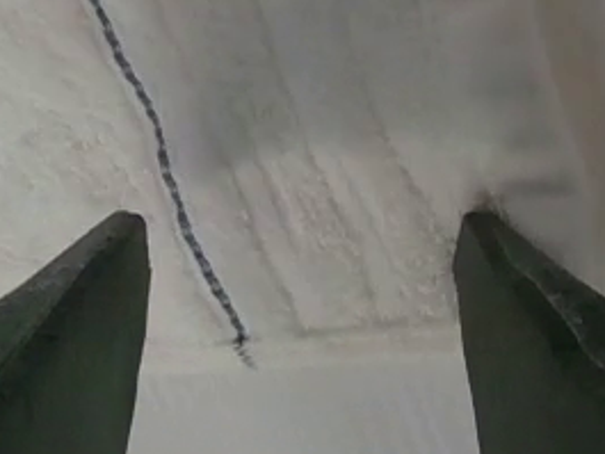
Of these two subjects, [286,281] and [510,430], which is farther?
[286,281]

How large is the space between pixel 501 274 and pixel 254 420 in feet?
0.291

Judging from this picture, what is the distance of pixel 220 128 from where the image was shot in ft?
0.529

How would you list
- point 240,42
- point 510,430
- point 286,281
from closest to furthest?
1. point 510,430
2. point 240,42
3. point 286,281

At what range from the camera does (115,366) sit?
4.97 inches

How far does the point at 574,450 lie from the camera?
93 mm

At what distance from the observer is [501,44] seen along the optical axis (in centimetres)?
12.9

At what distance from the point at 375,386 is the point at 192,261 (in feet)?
0.131

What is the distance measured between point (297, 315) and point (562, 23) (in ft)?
0.248

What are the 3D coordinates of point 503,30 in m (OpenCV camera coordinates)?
(0.027, -0.026, 0.128)

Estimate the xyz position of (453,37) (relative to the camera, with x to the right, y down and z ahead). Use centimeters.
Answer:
(2.1, -2.6, 13.2)

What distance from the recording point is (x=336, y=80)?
146mm

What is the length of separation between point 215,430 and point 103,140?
67 millimetres

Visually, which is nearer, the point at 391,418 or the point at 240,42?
the point at 240,42

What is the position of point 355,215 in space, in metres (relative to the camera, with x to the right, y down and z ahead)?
(0.009, -0.002, 0.159)

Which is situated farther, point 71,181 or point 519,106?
point 71,181

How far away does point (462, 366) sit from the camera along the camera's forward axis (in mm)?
166

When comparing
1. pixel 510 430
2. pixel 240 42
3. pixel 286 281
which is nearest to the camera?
pixel 510 430

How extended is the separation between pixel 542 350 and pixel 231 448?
0.117m

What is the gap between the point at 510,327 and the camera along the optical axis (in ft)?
0.388

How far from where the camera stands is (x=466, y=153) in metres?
0.141

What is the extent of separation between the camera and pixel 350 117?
0.487 feet

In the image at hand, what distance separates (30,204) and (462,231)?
9.0 centimetres
